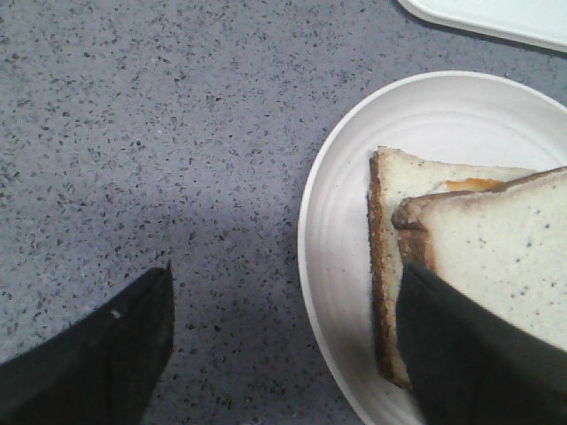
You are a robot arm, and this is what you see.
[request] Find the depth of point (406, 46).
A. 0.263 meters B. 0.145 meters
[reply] A
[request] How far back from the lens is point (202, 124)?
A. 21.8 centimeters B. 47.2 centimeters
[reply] A
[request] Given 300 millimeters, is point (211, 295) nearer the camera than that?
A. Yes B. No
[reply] A
